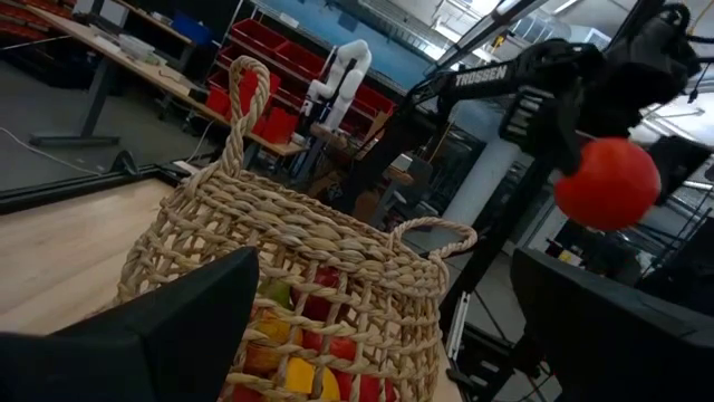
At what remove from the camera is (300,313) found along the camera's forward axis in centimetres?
23.8

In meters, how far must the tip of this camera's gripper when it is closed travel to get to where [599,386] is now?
0.056

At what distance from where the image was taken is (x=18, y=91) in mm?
3012

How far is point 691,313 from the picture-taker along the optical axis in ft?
0.224

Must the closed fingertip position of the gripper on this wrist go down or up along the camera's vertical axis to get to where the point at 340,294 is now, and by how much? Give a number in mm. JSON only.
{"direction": "down", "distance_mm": 43}

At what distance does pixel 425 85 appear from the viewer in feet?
2.170

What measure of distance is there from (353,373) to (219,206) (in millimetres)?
154

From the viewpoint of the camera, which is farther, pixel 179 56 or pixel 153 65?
pixel 179 56

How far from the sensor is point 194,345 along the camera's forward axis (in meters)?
0.071

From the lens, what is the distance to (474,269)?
86.5cm

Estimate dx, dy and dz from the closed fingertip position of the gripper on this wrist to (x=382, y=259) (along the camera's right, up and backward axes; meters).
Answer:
(0.007, -0.024, -0.172)

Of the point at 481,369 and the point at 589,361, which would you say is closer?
the point at 589,361

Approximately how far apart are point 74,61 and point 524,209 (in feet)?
14.495

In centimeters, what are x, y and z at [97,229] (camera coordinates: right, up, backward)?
(-39.2, -3.8, -53.6)

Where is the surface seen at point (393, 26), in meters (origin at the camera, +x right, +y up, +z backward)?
(0.456, 2.411, -4.878)

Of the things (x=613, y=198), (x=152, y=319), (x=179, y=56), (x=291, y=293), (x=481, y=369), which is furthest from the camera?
(x=179, y=56)

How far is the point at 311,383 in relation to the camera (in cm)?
23.6

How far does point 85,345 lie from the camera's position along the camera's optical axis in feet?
0.150

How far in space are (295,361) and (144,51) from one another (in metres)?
2.950

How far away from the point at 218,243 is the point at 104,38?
298.0cm

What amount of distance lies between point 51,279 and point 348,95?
2274 mm

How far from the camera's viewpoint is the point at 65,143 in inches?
103.74

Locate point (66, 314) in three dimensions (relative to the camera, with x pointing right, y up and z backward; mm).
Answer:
(-315, -118, -383)

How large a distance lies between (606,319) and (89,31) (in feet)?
10.644

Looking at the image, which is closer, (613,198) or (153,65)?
(613,198)

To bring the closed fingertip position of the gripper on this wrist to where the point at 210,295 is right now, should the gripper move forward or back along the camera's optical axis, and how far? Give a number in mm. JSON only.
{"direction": "back", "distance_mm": 33}

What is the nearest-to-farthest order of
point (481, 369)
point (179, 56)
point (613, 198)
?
point (613, 198) < point (481, 369) < point (179, 56)
